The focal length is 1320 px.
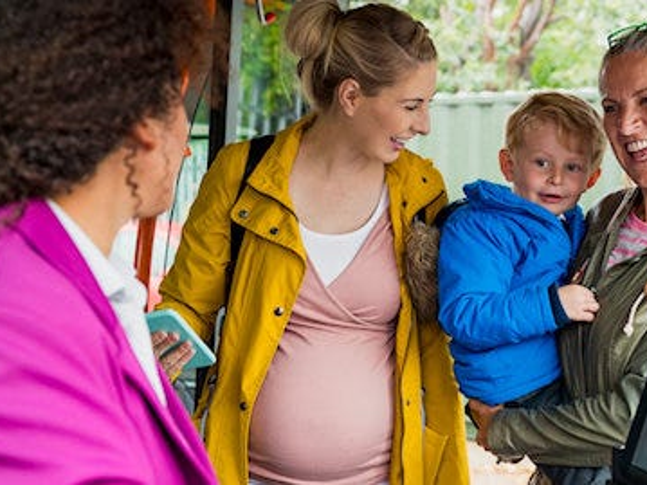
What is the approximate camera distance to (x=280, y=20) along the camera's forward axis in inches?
160

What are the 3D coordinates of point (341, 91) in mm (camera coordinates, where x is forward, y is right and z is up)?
(2550, 35, 292)

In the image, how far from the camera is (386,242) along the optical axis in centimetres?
252

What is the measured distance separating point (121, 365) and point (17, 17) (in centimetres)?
34

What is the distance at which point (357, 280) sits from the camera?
2.47 metres

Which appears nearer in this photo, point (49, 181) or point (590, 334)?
point (49, 181)

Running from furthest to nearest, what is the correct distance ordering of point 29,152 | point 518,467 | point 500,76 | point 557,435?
point 500,76
point 518,467
point 557,435
point 29,152

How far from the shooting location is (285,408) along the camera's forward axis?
2.50m

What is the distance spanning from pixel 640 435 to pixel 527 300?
764mm

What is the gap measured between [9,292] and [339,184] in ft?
4.60

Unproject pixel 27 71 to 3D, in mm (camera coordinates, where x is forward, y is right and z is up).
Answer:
(1233, -271, 157)

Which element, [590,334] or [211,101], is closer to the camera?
[590,334]

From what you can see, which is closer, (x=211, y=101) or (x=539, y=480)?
(x=539, y=480)

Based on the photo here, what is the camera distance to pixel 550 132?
8.27 ft

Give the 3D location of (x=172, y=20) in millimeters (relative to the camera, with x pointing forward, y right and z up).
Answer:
(1343, -152, 224)

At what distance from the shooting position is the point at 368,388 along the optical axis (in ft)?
8.26

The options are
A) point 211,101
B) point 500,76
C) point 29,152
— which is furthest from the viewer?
point 500,76

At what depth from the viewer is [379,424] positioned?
8.29 feet

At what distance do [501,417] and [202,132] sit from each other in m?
1.68

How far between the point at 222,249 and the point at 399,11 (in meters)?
0.58

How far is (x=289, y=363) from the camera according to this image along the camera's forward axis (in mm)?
2500

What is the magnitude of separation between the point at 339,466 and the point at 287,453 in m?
0.10

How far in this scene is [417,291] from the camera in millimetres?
2476
